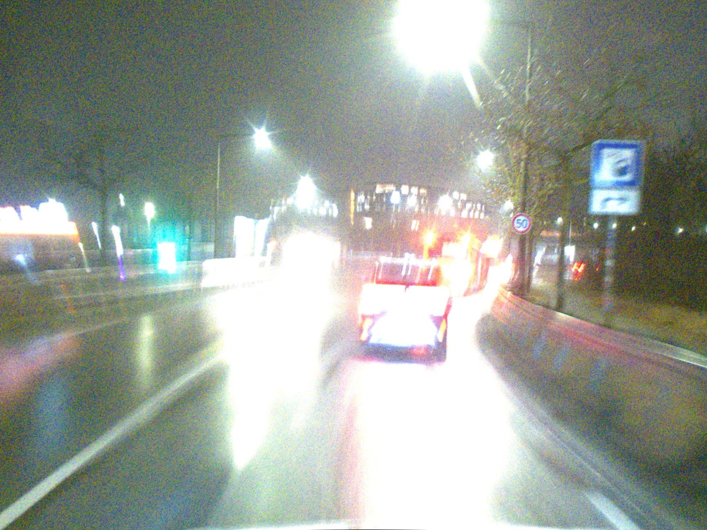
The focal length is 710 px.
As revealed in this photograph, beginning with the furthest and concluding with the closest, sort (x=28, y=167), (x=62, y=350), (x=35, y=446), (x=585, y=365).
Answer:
(x=28, y=167) > (x=62, y=350) > (x=585, y=365) > (x=35, y=446)

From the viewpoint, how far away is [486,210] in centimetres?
2138

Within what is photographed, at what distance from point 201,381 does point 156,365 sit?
1178 millimetres

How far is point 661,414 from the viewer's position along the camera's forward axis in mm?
6855

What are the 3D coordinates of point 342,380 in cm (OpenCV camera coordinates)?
(-15, 147, 960)

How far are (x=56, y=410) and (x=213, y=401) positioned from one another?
1573 millimetres

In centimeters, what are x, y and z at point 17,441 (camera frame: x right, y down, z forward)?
(-288, 144, 619)

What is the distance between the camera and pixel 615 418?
6.90 meters

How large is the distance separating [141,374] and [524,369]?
211 inches

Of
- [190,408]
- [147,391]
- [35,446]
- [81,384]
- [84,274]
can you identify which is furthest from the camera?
[84,274]

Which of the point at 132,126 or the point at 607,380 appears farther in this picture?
the point at 132,126

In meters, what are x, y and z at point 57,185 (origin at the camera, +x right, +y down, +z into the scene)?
(-10.47, -2.68, 25.36)

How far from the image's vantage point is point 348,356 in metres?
12.3

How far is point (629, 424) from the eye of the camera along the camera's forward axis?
676cm

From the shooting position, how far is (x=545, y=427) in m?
7.02

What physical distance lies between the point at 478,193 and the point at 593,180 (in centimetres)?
1191

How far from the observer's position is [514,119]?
14216 millimetres

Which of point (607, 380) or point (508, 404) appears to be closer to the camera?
point (508, 404)

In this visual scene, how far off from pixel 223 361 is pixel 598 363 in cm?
557

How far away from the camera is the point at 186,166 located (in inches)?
1515

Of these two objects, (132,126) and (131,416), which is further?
(132,126)

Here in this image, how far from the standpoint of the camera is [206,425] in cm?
684

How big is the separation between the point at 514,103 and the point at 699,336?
667 centimetres
